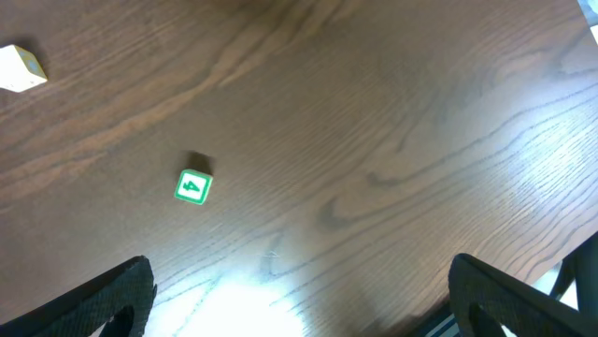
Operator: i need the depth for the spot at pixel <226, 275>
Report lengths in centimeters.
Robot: 34.9
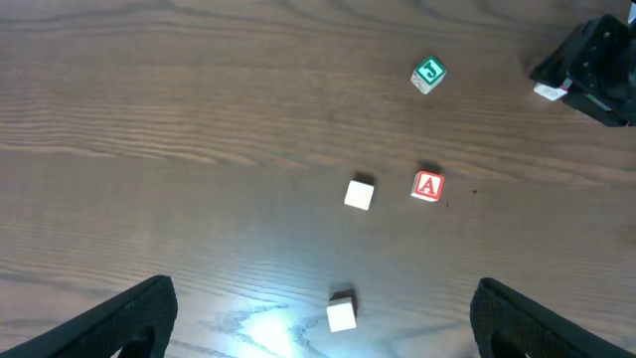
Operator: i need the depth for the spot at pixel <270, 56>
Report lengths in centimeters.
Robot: 46.8
